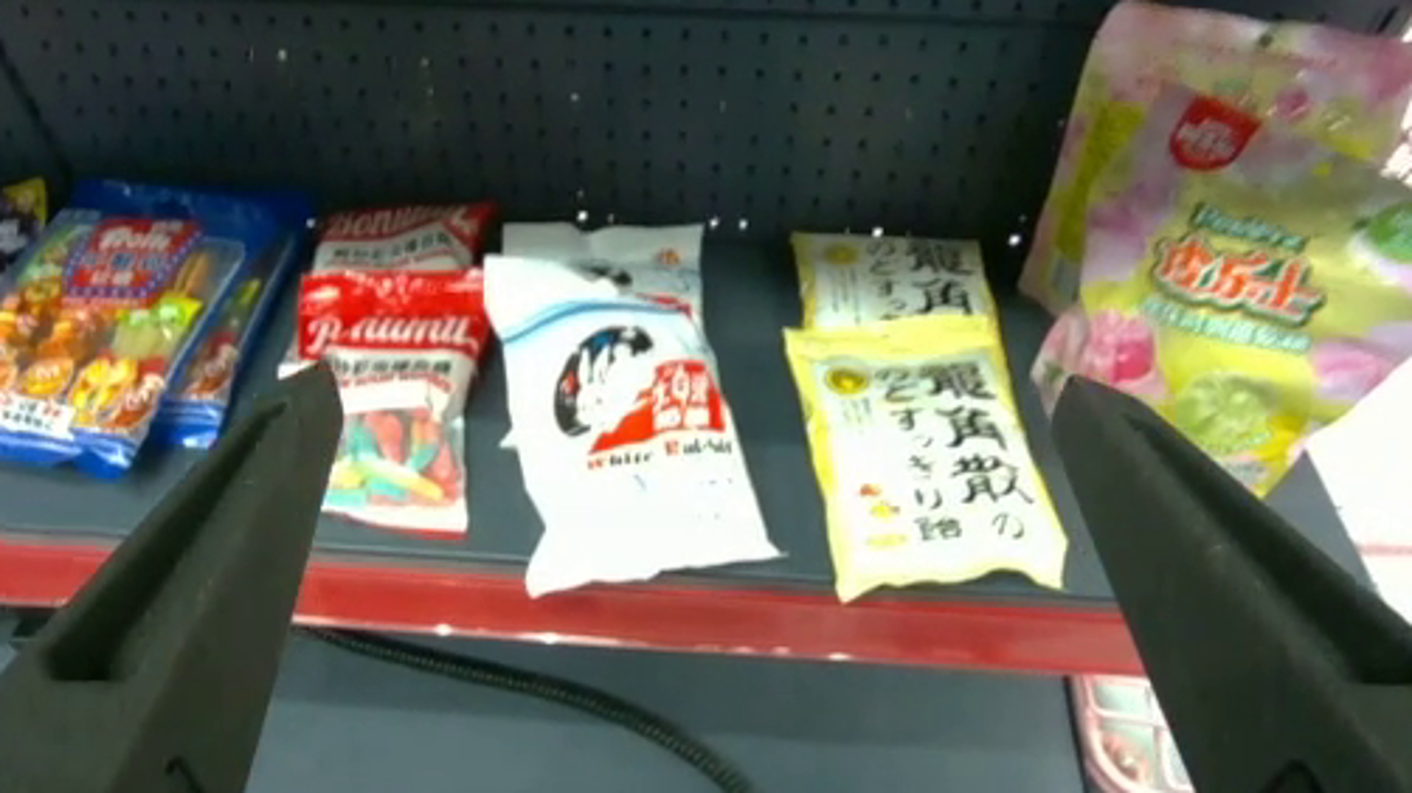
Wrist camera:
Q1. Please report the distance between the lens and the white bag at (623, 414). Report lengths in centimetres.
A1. approximately 51.7cm

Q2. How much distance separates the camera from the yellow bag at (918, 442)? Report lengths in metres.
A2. approximately 0.531m

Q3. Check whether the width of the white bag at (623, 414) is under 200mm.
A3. yes

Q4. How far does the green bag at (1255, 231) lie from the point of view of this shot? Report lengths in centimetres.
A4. approximately 45.3cm

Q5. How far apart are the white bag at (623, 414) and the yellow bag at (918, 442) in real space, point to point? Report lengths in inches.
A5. approximately 6.7in

